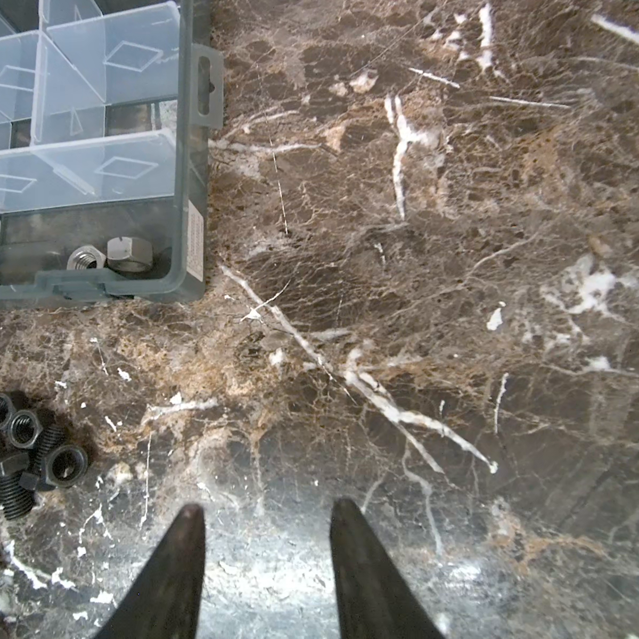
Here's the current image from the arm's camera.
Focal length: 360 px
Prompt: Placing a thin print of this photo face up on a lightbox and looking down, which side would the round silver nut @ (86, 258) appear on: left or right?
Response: left

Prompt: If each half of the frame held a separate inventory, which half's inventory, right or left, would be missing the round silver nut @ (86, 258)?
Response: right

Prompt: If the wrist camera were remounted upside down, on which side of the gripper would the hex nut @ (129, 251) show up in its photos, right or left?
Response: right

